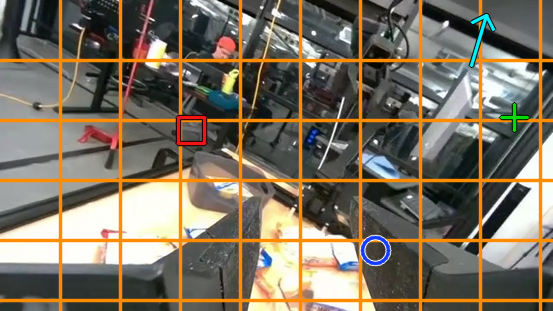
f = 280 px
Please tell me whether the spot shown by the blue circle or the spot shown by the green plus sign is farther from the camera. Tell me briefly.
I'd go with the spot shown by the green plus sign.

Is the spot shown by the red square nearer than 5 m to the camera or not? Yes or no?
yes

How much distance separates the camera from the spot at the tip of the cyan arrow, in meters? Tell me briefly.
Estimated at 2.78 m.

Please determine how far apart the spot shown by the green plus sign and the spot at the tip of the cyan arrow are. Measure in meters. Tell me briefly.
~1.22 m

